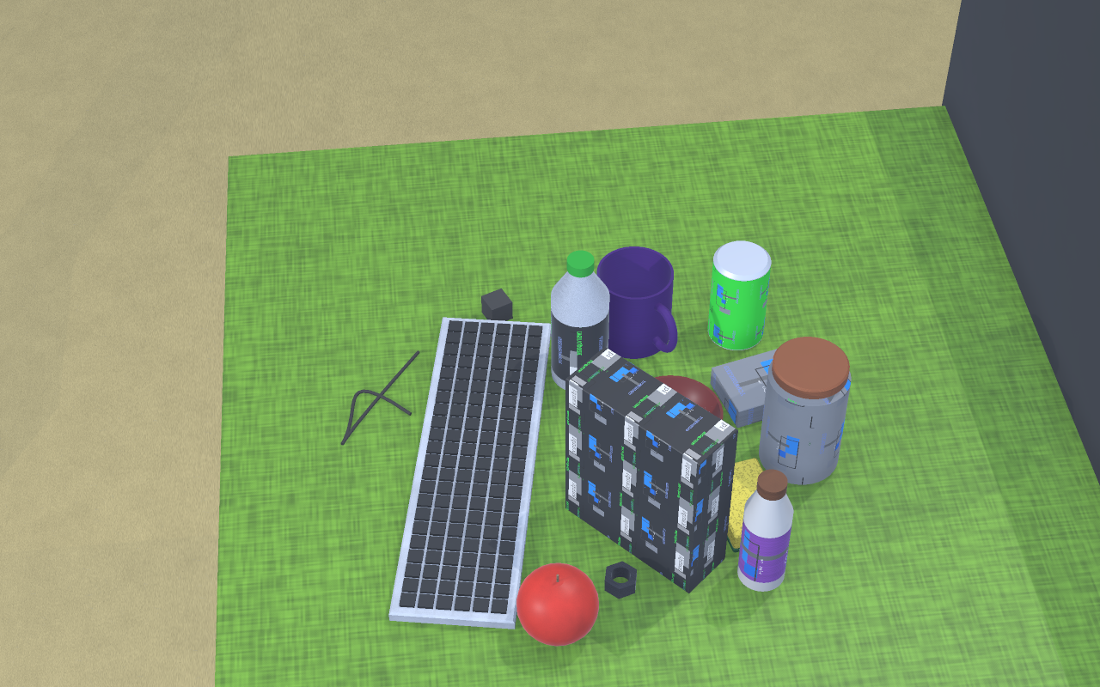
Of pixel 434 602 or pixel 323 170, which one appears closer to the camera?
pixel 434 602

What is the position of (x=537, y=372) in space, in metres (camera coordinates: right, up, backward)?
(-0.014, -0.033, -2.124)

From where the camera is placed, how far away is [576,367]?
2091 mm

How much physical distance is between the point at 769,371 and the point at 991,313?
394 mm

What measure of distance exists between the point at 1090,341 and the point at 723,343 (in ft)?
1.36

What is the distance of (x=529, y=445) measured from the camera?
2.05 meters

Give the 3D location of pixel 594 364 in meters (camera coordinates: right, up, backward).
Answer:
(0.045, -0.021, -1.866)

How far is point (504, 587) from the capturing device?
1.91 metres

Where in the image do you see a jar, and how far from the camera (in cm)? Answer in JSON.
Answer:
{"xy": [804, 410], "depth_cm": 192.9}

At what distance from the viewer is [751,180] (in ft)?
7.80

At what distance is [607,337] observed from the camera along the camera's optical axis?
2086 mm

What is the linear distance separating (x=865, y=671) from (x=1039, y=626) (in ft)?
0.63

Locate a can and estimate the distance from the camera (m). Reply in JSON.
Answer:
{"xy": [738, 294], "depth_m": 2.096}

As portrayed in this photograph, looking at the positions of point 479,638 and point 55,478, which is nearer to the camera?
point 479,638

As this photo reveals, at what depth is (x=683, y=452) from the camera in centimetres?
178.3

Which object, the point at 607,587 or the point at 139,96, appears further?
the point at 139,96

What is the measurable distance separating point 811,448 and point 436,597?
430 mm

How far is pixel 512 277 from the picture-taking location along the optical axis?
225.5cm

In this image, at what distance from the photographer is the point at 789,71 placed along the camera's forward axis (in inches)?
154.27
